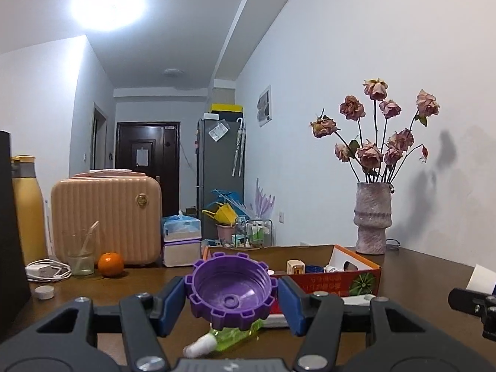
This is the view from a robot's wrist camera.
Query: What's the distance from my viewpoint to the purple toothed cap located at <231, 291> in cm? Tell me briefly.
Result: Estimated at 15.5 centimetres.
Query: How far is the white cap located at <206, 343> from the purple toothed cap located at <231, 291> in cm? Tell me briefly.
Result: Close to 19.4 centimetres.
Query: how wide is the purple toothed cap located at <231, 291>, more than 6.4 centimetres?
Result: no
Query: What's the depth to the white cap located at <206, 343> in cm? Tell me briefly.
Result: Depth: 31.1 centimetres.
